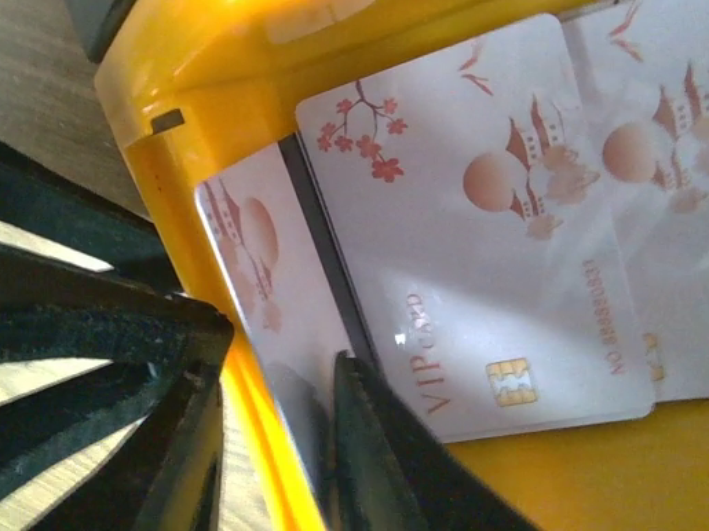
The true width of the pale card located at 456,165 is 5.1 centimetres.
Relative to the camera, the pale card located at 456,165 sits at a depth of 10.2 centimetres.
